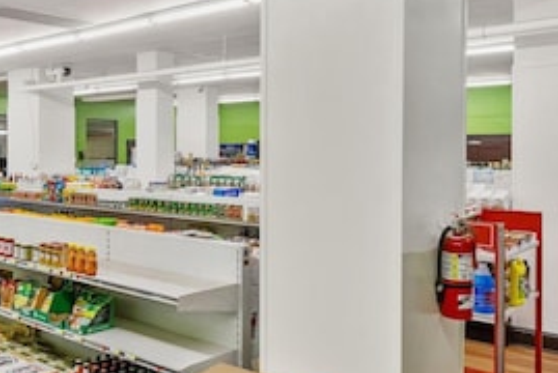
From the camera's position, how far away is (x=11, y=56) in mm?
9094

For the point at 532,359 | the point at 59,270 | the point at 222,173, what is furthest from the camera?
the point at 222,173

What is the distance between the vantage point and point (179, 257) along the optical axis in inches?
125

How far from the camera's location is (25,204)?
19.8ft

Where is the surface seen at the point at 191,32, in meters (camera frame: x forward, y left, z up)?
(7.95, 1.18, 2.06)

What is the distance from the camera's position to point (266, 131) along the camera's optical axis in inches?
98.0

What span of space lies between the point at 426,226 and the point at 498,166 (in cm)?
1075

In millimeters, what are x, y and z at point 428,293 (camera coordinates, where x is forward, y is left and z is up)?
(2468, -519, -387)

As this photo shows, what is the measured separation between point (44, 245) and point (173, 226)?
6.20ft

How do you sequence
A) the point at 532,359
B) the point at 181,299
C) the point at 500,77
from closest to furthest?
the point at 181,299 → the point at 532,359 → the point at 500,77

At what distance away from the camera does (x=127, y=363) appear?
3151 mm

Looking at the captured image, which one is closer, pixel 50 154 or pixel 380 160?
pixel 380 160

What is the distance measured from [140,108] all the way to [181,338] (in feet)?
25.5

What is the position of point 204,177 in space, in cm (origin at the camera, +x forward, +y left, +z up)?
(905, 115, 14)

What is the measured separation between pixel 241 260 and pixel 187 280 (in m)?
0.30

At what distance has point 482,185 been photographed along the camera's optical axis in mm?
8219

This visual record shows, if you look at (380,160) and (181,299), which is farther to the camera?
(181,299)

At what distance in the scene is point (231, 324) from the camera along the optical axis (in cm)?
306

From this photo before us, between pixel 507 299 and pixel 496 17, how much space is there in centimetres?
533

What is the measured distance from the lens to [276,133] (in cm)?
245

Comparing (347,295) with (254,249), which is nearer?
(347,295)

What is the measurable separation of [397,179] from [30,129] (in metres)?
9.62

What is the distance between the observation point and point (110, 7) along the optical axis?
649 centimetres
